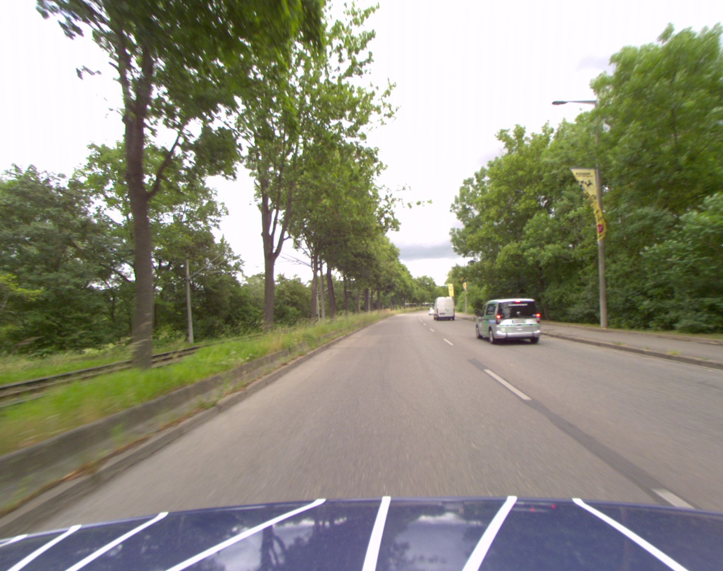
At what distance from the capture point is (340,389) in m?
7.82

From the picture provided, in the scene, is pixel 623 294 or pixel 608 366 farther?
pixel 623 294

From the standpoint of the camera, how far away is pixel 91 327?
23.1 m

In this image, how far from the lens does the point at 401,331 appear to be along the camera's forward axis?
23410mm

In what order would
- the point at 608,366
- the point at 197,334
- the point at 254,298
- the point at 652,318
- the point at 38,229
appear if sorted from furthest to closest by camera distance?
the point at 254,298
the point at 197,334
the point at 38,229
the point at 652,318
the point at 608,366

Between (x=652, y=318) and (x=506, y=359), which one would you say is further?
(x=652, y=318)

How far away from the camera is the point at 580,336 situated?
14729 mm

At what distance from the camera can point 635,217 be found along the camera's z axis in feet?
47.9

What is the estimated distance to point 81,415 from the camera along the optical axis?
4636 millimetres

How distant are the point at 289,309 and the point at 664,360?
169 ft

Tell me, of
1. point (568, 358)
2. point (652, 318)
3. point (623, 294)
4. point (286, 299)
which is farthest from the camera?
point (286, 299)

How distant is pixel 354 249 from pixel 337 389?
17.9 metres

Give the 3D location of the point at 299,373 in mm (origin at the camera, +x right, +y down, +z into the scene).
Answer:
(-1615, 2376, 9963)

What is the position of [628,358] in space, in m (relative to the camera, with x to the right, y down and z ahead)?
(7.55, 2.04, 9.82)

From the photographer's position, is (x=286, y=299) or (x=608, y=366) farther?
(x=286, y=299)

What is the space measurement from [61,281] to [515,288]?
34.2 metres

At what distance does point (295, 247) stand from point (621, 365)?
22026 mm

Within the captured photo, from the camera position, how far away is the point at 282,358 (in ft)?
35.6

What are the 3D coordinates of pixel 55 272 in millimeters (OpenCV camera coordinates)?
(-18462, -673, 24162)

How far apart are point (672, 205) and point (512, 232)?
53.5 ft

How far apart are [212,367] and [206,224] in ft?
110

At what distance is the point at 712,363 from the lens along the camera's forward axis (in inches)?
311

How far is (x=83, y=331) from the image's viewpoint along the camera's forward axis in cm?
2254
